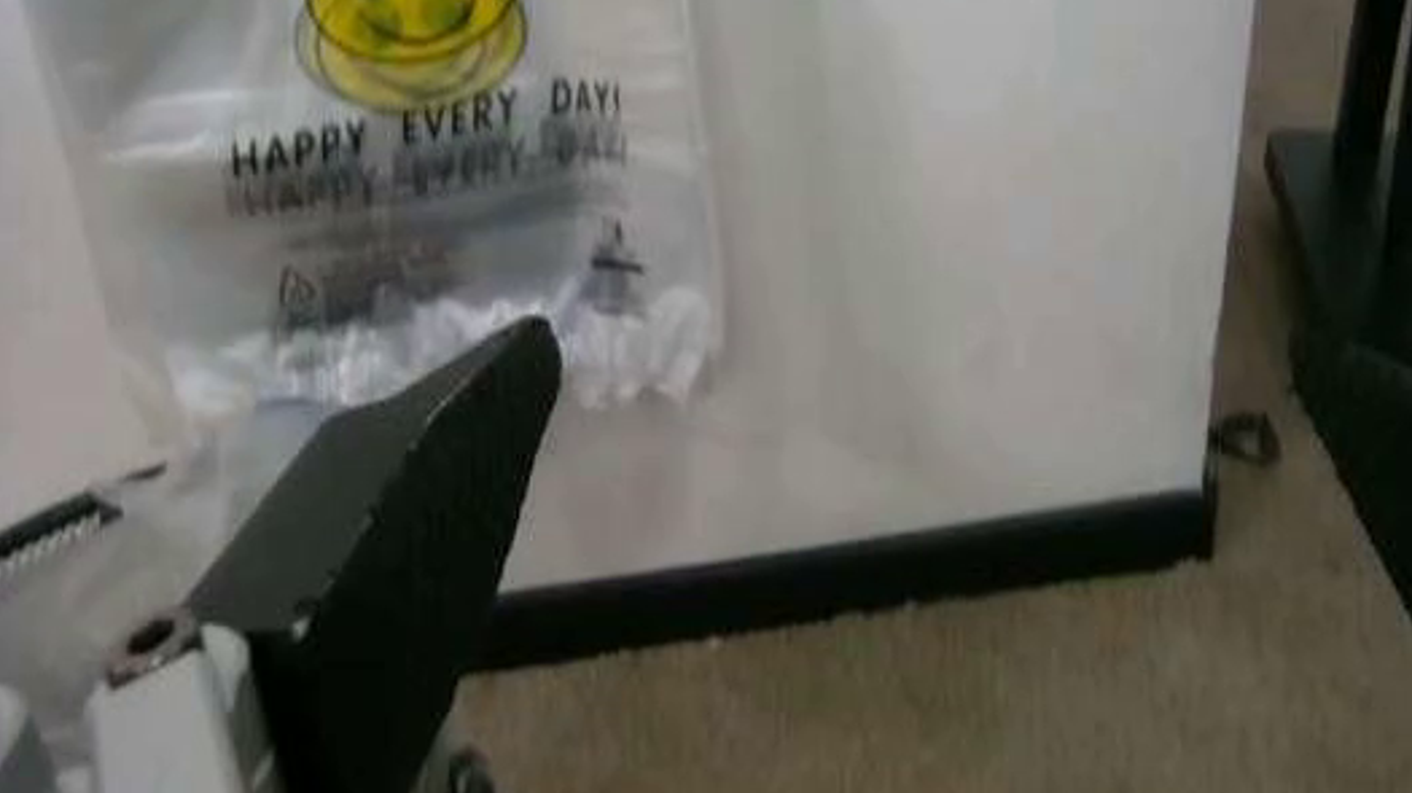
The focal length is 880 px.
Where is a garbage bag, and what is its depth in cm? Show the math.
Position in the image: (356, 55)
Opposite edges: (33, 54), (686, 27)
Apparent size = sqrt((686 - 33)**2 + (54 - 27)**2) = 654 px
True size ~ 31.4 cm
Distance = focal length * true size / apparent size = 880 * 31.4 / 654 = 42.3 cm
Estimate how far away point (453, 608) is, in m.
0.09
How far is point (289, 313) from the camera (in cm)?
49.1
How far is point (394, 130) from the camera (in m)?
0.47
